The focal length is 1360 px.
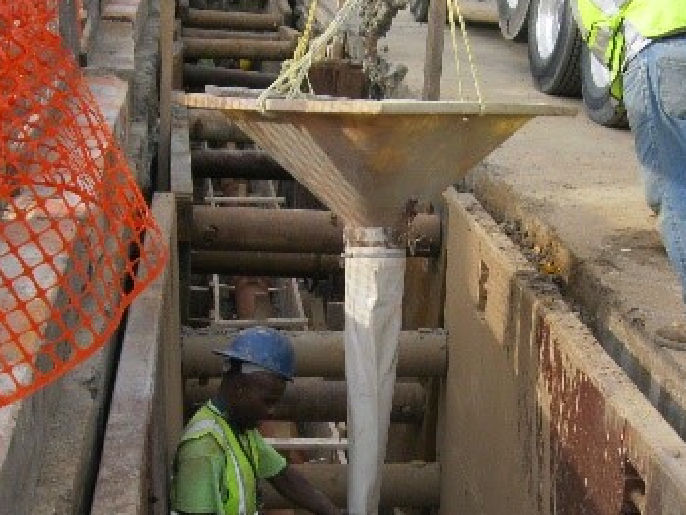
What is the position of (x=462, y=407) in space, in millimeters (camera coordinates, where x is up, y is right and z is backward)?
(-766, 610, -6920)

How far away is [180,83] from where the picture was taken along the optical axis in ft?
41.8

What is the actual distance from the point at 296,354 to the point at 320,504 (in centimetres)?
117

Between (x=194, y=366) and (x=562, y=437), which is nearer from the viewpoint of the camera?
(x=562, y=437)

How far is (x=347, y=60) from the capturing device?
27.3 feet

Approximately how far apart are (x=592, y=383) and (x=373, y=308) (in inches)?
45.9

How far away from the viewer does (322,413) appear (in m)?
6.88

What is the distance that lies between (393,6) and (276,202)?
5322 millimetres

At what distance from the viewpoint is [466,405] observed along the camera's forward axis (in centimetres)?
685

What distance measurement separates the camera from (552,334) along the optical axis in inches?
210

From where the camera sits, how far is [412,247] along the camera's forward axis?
782 centimetres

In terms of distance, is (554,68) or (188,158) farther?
(554,68)

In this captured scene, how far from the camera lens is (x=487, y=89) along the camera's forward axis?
33.7ft

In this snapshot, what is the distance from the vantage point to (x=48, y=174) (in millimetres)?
3549

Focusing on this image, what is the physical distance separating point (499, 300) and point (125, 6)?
4.87m

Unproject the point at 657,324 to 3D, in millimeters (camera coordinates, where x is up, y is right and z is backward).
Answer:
(-253, 1187, -5102)

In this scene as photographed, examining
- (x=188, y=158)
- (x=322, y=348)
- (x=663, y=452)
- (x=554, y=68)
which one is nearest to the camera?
(x=663, y=452)

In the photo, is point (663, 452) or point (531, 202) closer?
point (663, 452)

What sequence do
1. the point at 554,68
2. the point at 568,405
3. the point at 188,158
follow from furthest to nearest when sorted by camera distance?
the point at 554,68 > the point at 188,158 > the point at 568,405

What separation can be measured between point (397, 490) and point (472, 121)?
2.95 metres

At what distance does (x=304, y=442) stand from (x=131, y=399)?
2925 mm

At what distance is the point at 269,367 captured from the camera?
4.99 metres

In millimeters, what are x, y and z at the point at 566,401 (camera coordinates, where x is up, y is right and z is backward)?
(-539, 838, -5058)
